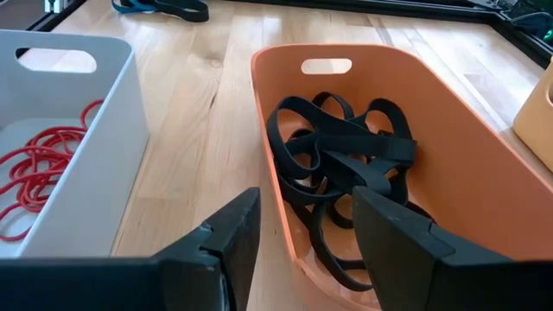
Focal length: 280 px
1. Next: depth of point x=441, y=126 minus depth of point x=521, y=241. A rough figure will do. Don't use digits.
six centimetres
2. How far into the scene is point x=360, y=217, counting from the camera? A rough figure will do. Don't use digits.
nine centimetres
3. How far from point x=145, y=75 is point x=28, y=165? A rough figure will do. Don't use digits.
fifteen centimetres
